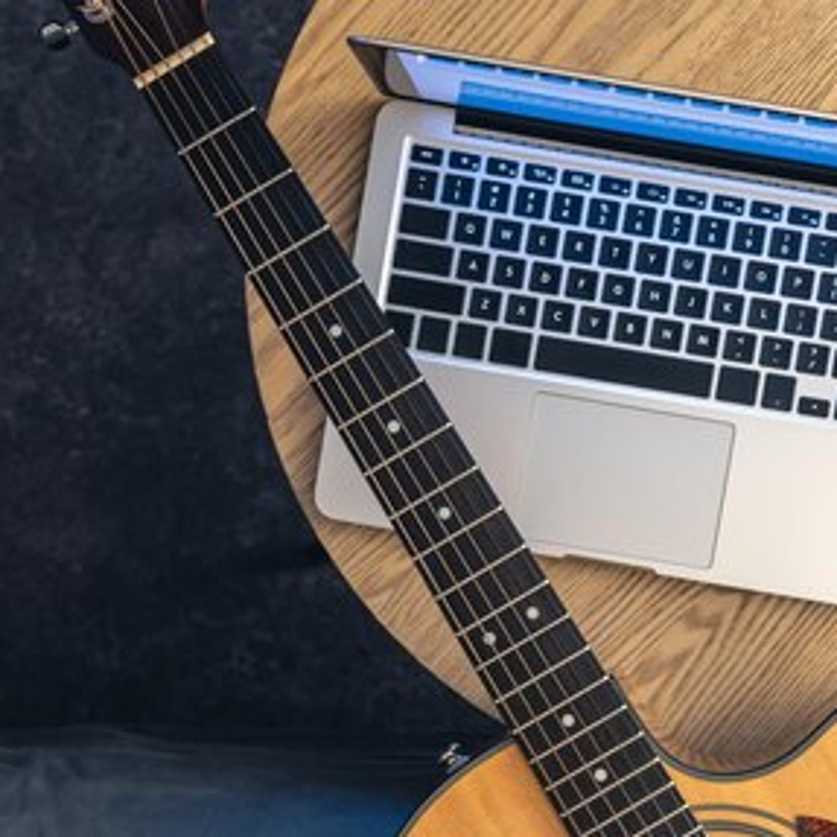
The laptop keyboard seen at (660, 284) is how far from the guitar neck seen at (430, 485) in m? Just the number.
0.16
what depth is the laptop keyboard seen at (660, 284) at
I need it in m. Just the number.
1.29
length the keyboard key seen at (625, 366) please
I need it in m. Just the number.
0.09
